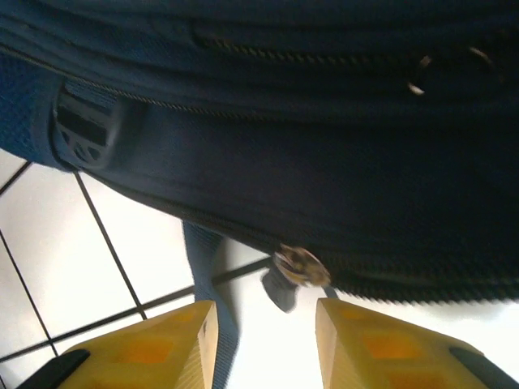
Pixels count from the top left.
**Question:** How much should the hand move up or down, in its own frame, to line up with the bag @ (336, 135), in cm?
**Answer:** up 5.1

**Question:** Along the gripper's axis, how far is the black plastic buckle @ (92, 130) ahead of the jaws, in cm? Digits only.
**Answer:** 3.5

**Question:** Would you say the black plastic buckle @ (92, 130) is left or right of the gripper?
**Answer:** left

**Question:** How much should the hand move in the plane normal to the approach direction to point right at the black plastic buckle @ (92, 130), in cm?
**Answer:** left 5.7 / up 4.6

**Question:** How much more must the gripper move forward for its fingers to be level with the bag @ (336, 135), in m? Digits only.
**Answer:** 0.007

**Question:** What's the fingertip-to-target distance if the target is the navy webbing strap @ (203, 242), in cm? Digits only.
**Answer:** 4.6

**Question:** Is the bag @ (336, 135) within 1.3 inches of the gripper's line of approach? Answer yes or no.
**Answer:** No.

